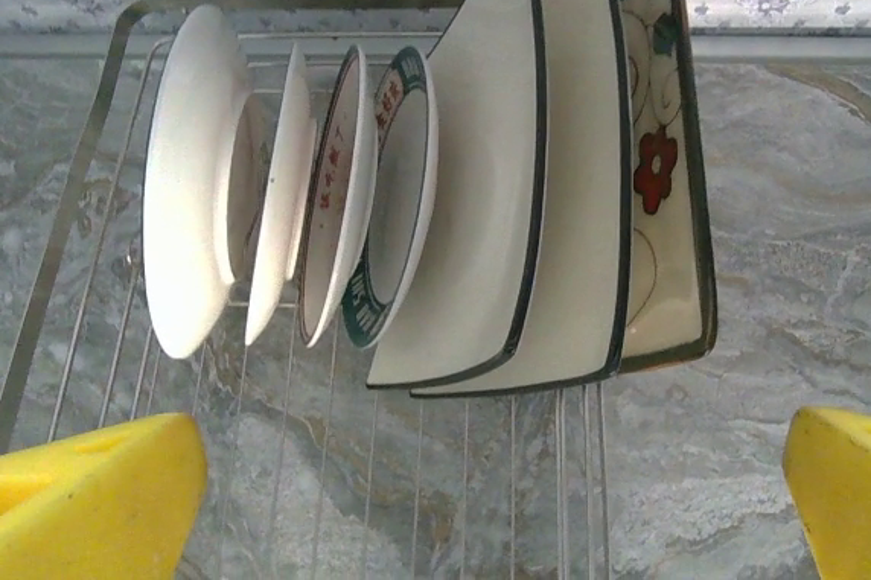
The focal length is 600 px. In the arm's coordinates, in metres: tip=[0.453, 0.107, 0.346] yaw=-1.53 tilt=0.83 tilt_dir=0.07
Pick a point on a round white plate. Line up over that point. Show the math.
Round white plate: at (282, 221)
Where the gripper would land: (515, 455)
Error right in the picture ≈ -0.109 m
Error up in the picture ≈ 0.107 m
Picture right, in the arm's axes = (cos(yaw), sin(yaw)) = (cos(-1.53), sin(-1.53)) = (0.041, -0.999)
Picture up, in the arm's axes = (-sin(yaw), cos(yaw)) = (0.999, 0.041)
Move = error right × picture right + error up × picture up = -0.109 × (0.041, -0.999) + 0.107 × (0.999, 0.041) = (0.102, 0.113) m
Goal = tip + move = (0.453, 0.107) + (0.102, 0.113) = (0.555, 0.220) m
Distance to move = √(0.102² + 0.113²) = 0.152 m
Already lined up (within 0.02 m)? 0.152 ≥ 0.02, so no
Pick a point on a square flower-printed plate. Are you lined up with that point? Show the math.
Square flower-printed plate: at (672, 320)
Where the gripper would land: (515, 455)
Error right in the picture ≈ 0.063 m
Error up in the picture ≈ 0.045 m
Picture right, in the arm's axes = (cos(yaw), sin(yaw)) = (cos(-1.53), sin(-1.53)) = (0.041, -0.999)
Picture up, in the arm's axes = (-sin(yaw), cos(yaw)) = (0.999, 0.041)
Move = error right × picture right + error up × picture up = 0.063 × (0.041, -0.999) + 0.045 × (0.999, 0.041) = (0.048, -0.061) m
Goal = tip + move = (0.453, 0.107) + (0.048, -0.061) = (0.501, 0.046) m
Distance to move = √(0.048² + (-0.061)²) = 0.078 m
Lined up (within 0.02 m)? 0.078 ≥ 0.02, so no
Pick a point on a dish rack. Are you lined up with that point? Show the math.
Dish rack: at (340, 480)
Where the gripper would land: (515, 455)
Error right in the picture ≈ -0.117 m
Error up in the picture ≈ -0.013 m
Picture right, in the arm's axes = (cos(yaw), sin(yaw)) = (cos(-1.53), sin(-1.53)) = (0.041, -0.999)
Picture up, in the arm's axes = (-sin(yaw), cos(yaw)) = (0.999, 0.041)
Move = error right × picture right + error up × picture up = -0.117 × (0.041, -0.999) + (-0.013) × (0.999, 0.041) = (-0.018, 0.116) m
Goal = tip + move = (0.453, 0.107) + (-0.018, 0.116) = (0.435, 0.223) m
Distance to move = √((-0.018)² + 0.116²) = 0.117 m
Lined up (within 0.02 m)? 0.117 ≥ 0.02, so no
